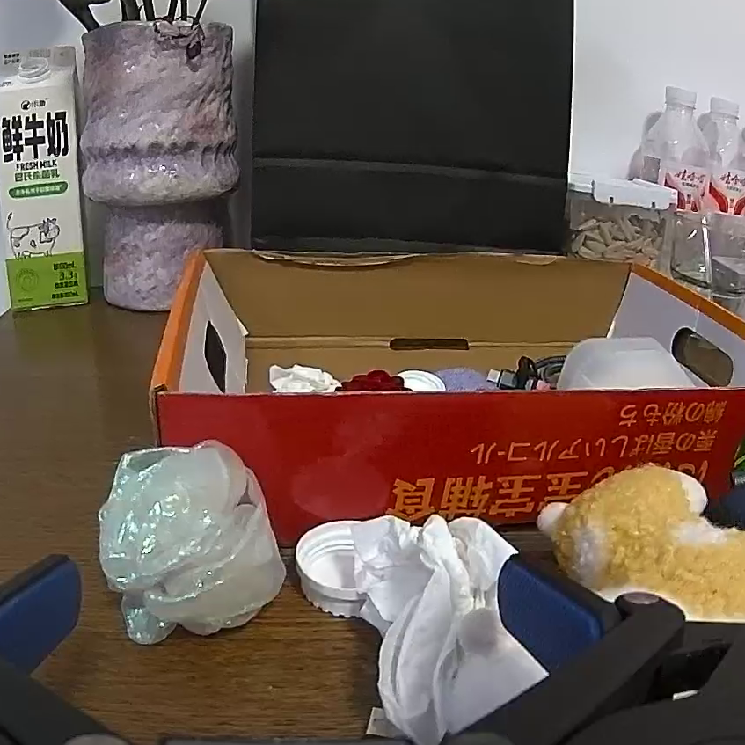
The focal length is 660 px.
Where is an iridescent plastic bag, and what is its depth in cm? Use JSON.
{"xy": [190, 553], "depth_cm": 19.6}
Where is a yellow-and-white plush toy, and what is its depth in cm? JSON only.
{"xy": [635, 533], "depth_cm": 19.3}
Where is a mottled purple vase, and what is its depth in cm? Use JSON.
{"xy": [161, 124], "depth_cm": 47.0}
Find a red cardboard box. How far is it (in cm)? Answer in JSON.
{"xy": [493, 458], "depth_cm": 24.9}
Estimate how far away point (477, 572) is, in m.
0.176
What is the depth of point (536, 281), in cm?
45.8
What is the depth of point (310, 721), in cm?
18.8
